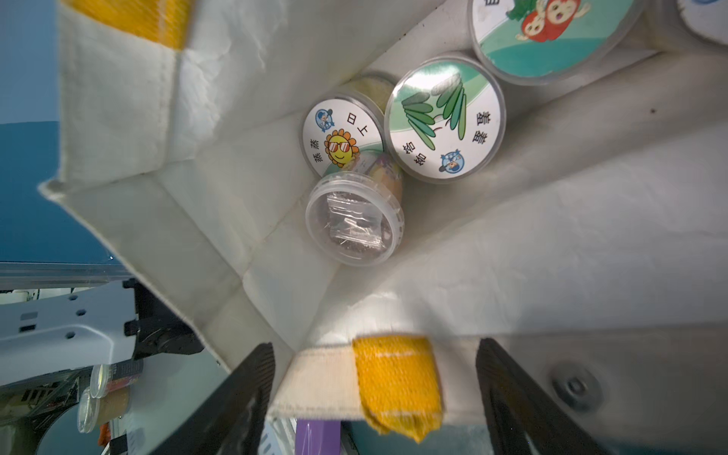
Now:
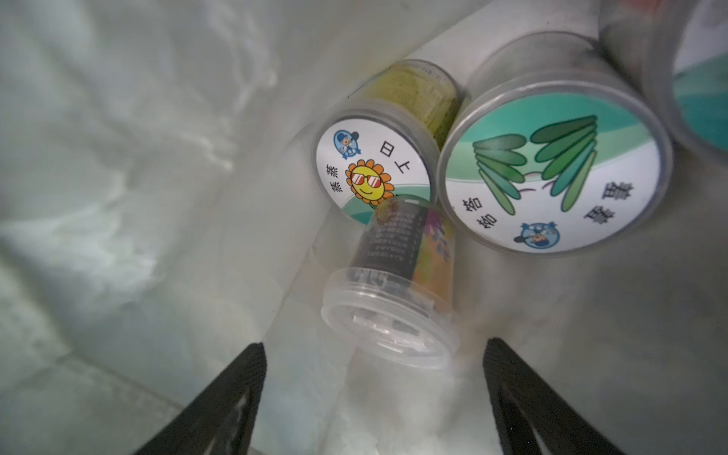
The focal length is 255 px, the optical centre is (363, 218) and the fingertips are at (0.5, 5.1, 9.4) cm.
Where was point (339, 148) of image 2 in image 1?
[319, 124]
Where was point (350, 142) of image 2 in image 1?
[327, 118]
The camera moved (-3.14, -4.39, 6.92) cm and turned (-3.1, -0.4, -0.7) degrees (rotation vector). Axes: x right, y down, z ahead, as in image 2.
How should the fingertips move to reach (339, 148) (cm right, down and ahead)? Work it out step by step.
Same point in image 1: (319, 124)
Lens distortion: small, but non-square pixels can throw off triangulation
Depth by eye ≈ 14.9 cm
Right of the camera ≈ -1.4 cm
Down from the camera ≈ -3.8 cm
From the fingertips = (right, down, depth) - fingertips = (-1.4, -3.8, 14.9) - (0.5, 5.1, 9.4) = (-1.9, -8.9, 5.5) cm
Would the fingertips close on that exact spot? no
